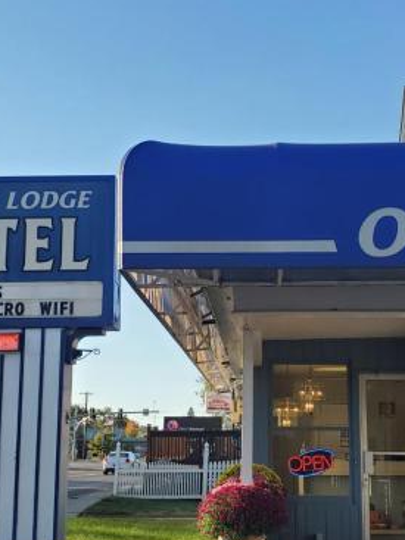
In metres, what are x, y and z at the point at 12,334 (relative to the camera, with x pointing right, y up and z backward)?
(-2.42, -0.83, -10.93)

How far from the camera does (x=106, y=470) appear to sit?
49660 millimetres

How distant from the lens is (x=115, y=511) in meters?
18.9

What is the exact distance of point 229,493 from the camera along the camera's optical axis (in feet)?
22.1

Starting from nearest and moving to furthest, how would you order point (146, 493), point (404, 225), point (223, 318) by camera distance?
point (404, 225), point (223, 318), point (146, 493)

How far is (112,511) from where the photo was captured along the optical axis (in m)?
18.9

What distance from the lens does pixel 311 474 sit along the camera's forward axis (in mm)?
10547

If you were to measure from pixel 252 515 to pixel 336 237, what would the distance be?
2.28 m

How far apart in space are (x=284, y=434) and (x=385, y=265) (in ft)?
16.6

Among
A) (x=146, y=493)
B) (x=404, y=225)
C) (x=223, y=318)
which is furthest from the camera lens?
(x=146, y=493)

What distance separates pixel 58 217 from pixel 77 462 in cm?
6899

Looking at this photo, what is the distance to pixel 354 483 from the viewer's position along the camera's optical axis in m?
10.4

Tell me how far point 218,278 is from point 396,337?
433 centimetres

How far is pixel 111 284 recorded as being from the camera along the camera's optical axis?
10.8m

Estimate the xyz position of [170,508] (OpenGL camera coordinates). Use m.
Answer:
(-0.77, -5.70, -20.20)

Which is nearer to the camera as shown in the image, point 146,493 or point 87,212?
point 87,212

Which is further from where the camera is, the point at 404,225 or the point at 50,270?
the point at 50,270

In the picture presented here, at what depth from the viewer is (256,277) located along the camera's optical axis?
711 cm

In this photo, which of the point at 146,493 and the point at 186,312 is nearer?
the point at 186,312

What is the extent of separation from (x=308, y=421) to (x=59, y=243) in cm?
392

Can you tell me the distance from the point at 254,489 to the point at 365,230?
2279mm

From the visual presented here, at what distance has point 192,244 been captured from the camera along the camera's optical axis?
6317mm

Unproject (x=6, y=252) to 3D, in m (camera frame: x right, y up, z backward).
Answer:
(-2.50, 0.22, -10.94)
